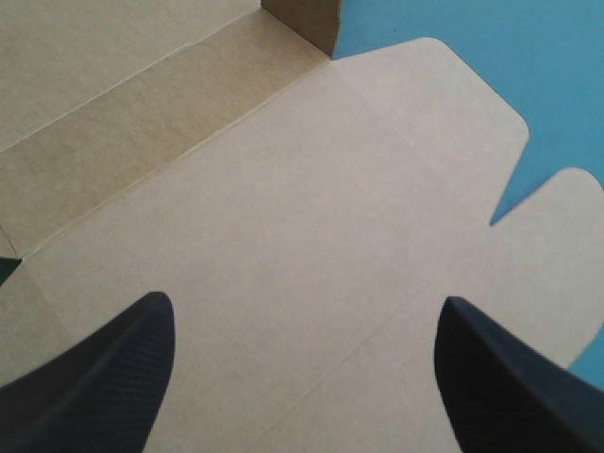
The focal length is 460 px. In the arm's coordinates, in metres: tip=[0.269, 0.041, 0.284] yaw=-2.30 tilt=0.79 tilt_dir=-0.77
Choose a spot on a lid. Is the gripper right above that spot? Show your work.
Lid: pixel (311, 179)
Where the gripper would land: (285, 381)
Offset right in the image ≈ 0.016 m
Offset up in the image ≈ 0.149 m
Image right, in the arm's axes = (cos(yaw), sin(yaw)) = (cos(-2.30), sin(-2.30)) = (-0.666, -0.746)
Image up, in the arm's axes = (-sin(yaw), cos(yaw)) = (0.746, -0.666)
Move = offset right · image right + offset up · image up = 0.016 · (-0.666, -0.746) + 0.149 · (0.746, -0.666) = (0.100, -0.111) m
Target = tip + move = (0.269, 0.041) + (0.100, -0.111) = (0.369, -0.070) m
Length of the move = √(0.100² + (-0.111)²) = 0.149 m
Lined up (within 0.02 m)? 0.149 ≥ 0.02, so no
